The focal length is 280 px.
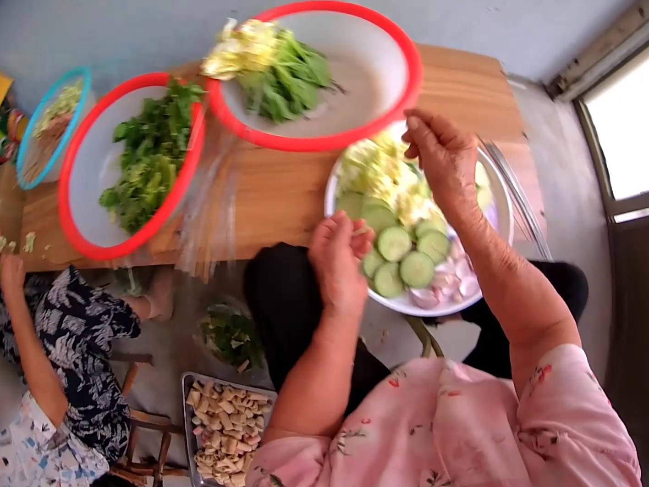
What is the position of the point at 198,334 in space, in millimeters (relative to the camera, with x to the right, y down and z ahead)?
(-383, 268, 758)

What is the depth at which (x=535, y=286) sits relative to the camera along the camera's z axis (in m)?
0.242

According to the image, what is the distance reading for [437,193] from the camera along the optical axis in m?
0.273

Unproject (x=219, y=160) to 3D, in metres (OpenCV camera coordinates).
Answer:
(-0.208, -0.164, 0.514)

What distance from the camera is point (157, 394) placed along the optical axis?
2.542 feet

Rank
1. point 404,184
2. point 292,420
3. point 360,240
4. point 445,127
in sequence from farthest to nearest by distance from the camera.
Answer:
point 404,184, point 360,240, point 292,420, point 445,127

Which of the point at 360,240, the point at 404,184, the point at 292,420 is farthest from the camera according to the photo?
the point at 404,184

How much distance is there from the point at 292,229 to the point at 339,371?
0.890 feet

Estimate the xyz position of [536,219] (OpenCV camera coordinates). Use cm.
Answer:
(45.6, -5.6, 48.2)

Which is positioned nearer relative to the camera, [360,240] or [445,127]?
[445,127]

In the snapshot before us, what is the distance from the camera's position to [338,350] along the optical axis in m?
0.318

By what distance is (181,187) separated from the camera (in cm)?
39.5

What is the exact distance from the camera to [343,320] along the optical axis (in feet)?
1.056

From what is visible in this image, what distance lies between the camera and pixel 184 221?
1.664ft

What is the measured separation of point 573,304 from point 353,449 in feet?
1.499

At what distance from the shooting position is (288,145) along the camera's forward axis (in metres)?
0.392

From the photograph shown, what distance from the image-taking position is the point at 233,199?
1.666 ft

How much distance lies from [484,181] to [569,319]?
1.074 feet

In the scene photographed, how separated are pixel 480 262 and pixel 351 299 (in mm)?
156

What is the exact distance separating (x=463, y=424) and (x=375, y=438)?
0.314 ft

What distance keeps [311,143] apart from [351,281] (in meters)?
0.209

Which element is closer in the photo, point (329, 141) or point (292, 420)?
point (292, 420)
